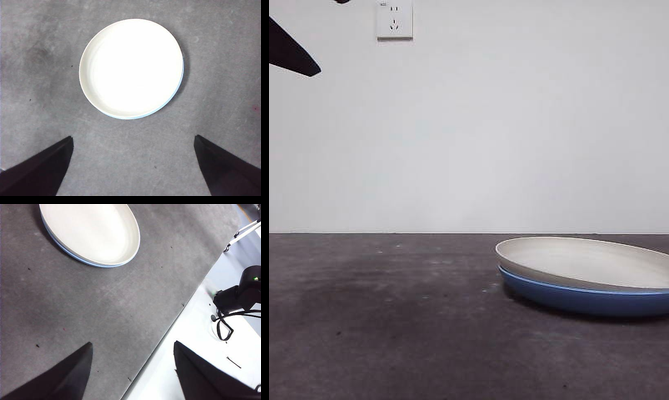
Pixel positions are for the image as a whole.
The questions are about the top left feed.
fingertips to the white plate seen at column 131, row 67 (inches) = 10.7
